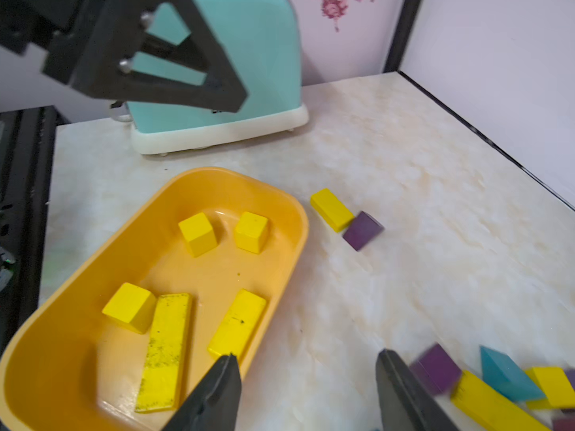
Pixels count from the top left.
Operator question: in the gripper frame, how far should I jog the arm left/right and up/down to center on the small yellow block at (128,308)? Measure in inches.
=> The gripper should go 6 in to the left and 3 in down.
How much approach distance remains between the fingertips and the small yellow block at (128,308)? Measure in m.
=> About 0.12 m, forward only.
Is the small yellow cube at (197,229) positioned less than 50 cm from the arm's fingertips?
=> Yep.
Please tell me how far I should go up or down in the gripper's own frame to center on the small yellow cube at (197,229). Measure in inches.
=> The up/down move of the end effector in its own frame that lines it up with the small yellow cube at (197,229) is 2 in down.
